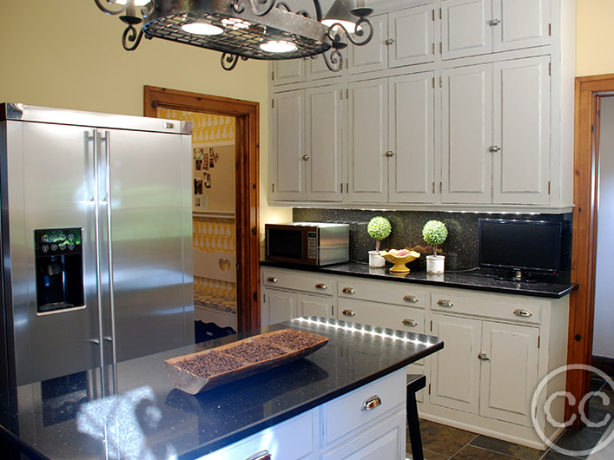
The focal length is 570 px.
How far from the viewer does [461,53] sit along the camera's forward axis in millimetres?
3601

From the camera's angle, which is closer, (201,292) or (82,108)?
(82,108)

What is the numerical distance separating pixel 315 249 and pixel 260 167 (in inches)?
35.3

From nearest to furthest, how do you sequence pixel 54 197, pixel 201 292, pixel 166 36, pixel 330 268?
pixel 166 36, pixel 54 197, pixel 330 268, pixel 201 292

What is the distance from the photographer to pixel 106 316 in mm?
2879

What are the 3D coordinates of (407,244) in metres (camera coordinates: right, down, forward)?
(0.74, 0.11, 4.21)

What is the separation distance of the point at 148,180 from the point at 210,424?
1.79 m

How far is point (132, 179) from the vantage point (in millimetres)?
2953

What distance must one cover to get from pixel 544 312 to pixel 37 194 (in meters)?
2.68

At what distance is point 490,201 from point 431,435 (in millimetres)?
1470

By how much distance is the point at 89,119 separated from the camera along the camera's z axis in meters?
2.77

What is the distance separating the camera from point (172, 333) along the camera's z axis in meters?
3.22

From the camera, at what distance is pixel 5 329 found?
8.45 feet

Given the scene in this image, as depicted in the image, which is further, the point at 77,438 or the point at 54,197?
the point at 54,197

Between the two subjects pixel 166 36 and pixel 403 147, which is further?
pixel 403 147

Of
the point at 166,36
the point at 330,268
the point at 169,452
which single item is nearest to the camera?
the point at 169,452

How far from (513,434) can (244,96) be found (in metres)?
3.01

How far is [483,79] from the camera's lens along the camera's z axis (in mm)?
3524

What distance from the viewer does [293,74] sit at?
175 inches

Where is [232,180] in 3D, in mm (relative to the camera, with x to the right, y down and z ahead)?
(-687, -460, 5249)

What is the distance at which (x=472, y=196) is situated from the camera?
142 inches

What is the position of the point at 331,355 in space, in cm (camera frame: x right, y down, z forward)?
(9, 47, 213)

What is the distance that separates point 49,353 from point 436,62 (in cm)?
284
